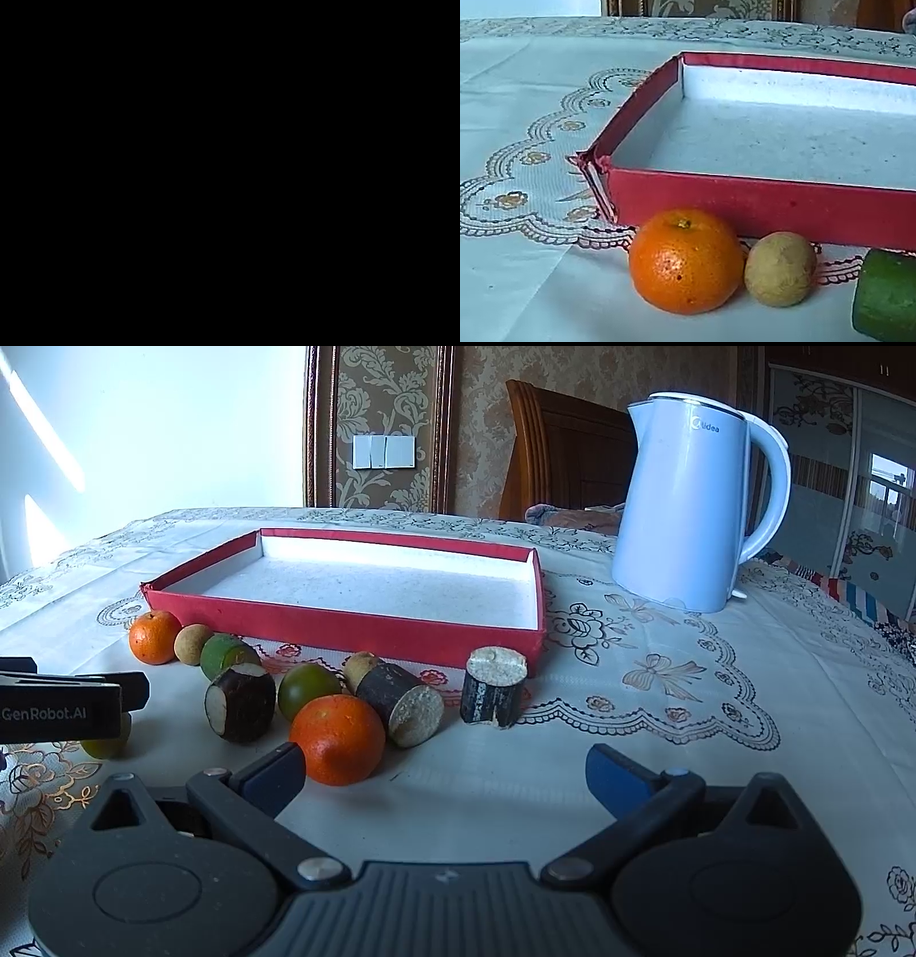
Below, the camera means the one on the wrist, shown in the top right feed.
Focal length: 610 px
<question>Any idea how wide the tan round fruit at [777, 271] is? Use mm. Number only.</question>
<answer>28</answer>
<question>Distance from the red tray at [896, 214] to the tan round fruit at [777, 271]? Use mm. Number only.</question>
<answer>67</answer>
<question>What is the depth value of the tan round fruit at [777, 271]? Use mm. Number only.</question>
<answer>222</answer>
